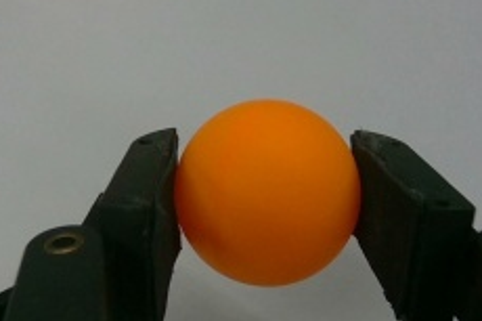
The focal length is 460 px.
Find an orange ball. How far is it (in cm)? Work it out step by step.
Pixel: (267, 191)
Edge pixels: (267, 101), (267, 284)
Apparent size = 284 − 101 = 183 px
True size ≈ 3.5 cm
Distance = focal length × true size ÷ apparent size = 460 × 3.5 ÷ 183 = 8.8 cm
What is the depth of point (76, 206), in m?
0.167
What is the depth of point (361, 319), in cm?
14.8
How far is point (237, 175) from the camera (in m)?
0.082
